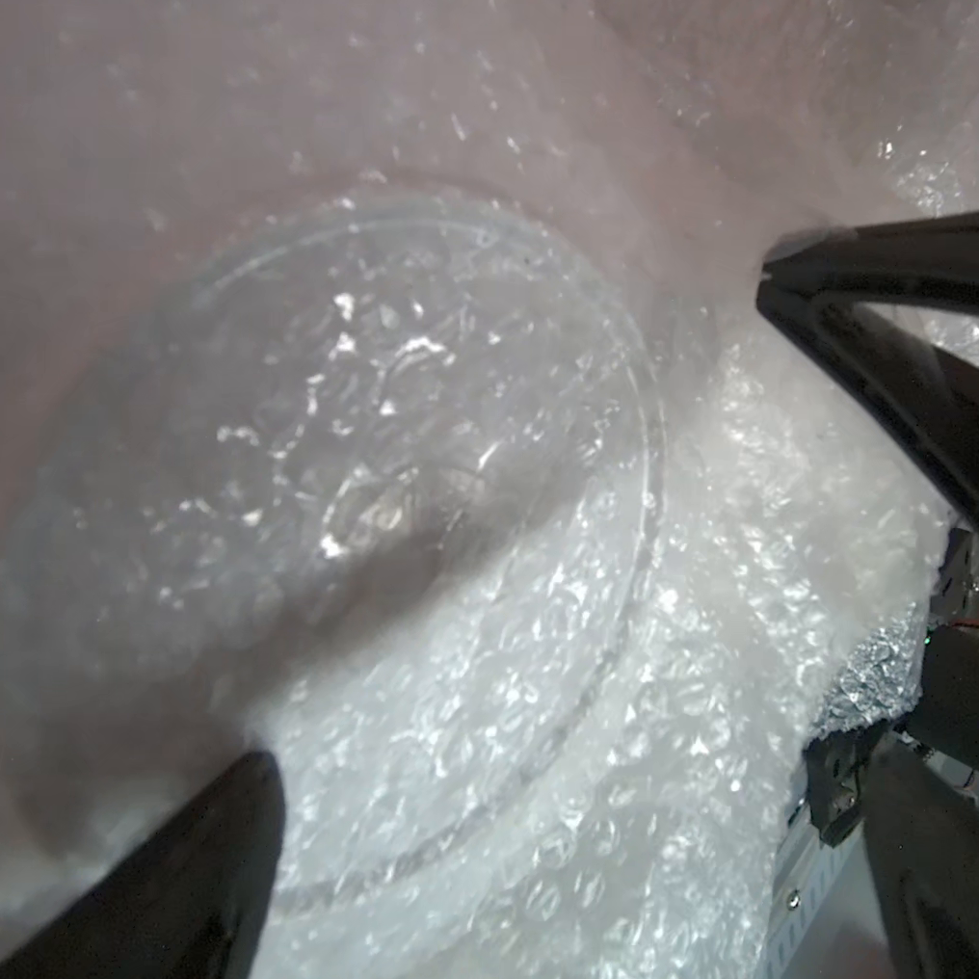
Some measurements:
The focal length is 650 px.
### How far from the camera would you say the bubble wrap at column 766, row 530 is? Give it in m. A rough figure will do. Leave out the unit.
0.18

### does the gripper's pointing line pass within 0.039 meters of the bubble wrap at column 766, row 530
Return a boolean.
false

